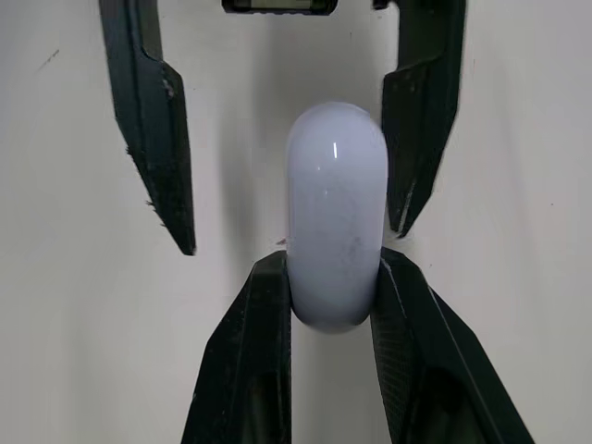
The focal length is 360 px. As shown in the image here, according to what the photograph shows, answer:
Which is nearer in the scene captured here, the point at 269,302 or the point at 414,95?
the point at 269,302

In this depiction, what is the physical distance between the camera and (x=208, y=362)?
6.2 cm

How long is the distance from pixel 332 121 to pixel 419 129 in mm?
34

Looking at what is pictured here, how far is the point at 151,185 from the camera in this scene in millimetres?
90

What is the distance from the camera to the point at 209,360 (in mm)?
62

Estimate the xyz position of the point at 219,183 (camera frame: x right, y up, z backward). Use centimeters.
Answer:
(-4.0, 2.2, -18.5)

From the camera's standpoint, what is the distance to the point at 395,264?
0.078m

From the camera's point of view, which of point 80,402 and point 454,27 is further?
point 80,402

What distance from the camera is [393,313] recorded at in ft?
0.232

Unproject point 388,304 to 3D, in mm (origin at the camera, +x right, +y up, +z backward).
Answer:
(19, -16, -74)

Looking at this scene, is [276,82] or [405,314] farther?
[276,82]

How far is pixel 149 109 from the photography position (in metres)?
0.084

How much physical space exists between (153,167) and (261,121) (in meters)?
0.112

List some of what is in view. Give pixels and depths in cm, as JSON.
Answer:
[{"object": "earbud case", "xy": [335, 203], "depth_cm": 7.1}]

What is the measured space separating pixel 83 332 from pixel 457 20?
7.56 inches

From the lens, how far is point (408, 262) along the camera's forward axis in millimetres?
79

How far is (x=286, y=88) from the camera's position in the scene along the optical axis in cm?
19.4

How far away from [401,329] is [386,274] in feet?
0.046
